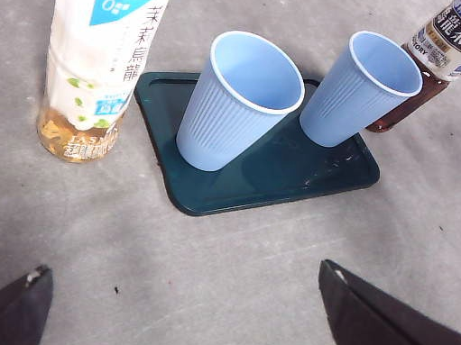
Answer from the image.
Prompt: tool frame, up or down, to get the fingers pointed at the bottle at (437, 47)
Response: up

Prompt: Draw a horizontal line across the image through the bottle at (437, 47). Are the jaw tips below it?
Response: yes

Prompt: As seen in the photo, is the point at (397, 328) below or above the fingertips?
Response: below

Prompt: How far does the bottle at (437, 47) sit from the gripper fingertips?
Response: around 0.428 m

